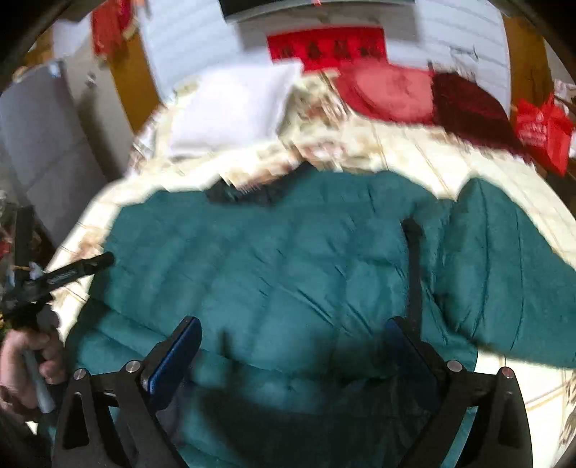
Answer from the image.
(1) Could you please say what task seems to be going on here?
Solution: Someone seems to be using hand-held grippers to handle or fold a jacket on a bed.
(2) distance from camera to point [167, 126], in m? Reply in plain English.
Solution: It's about 0.699 m away.
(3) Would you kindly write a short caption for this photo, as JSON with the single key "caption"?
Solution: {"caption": "A dark green jacket spread out on a bed, with black grippers in front"}
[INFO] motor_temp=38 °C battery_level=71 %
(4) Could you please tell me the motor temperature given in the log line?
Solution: 38 °C
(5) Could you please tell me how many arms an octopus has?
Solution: Eight arms
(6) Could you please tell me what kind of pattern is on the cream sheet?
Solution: A floral pattern
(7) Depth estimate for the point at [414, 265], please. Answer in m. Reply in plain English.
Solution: About 0.152 m.
